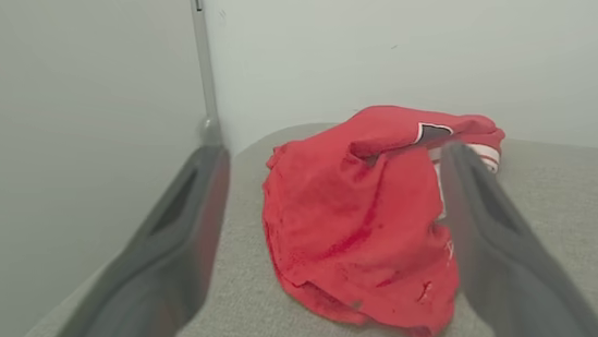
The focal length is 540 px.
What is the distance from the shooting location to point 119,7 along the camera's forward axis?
0.739 meters

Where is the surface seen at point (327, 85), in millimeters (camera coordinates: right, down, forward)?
(45, -133, 853)

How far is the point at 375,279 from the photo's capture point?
0.334 meters

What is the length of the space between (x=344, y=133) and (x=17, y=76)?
0.418 meters

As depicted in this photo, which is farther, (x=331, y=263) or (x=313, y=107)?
(x=313, y=107)

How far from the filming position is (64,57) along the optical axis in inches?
26.73

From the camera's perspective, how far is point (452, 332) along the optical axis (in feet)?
1.021

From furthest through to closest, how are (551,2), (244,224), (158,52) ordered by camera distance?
1. (158,52)
2. (551,2)
3. (244,224)

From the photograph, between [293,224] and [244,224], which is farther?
[244,224]

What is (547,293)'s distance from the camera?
0.225 ft

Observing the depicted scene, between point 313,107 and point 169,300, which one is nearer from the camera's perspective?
point 169,300

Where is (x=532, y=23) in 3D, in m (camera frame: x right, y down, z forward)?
(0.310, -0.193, 0.672)

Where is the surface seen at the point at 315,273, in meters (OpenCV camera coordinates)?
(0.011, 0.067, 0.351)

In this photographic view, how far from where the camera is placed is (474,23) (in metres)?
0.707

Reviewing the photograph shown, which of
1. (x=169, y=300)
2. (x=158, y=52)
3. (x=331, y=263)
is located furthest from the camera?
(x=158, y=52)

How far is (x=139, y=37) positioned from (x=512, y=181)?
565 millimetres

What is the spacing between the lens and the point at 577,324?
2.55 inches

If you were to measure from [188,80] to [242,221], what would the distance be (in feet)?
1.638

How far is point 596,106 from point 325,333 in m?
0.555

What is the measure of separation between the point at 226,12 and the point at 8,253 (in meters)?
0.468

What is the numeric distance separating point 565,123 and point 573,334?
731mm

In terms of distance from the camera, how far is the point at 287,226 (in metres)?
0.395

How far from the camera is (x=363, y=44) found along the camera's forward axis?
2.607ft
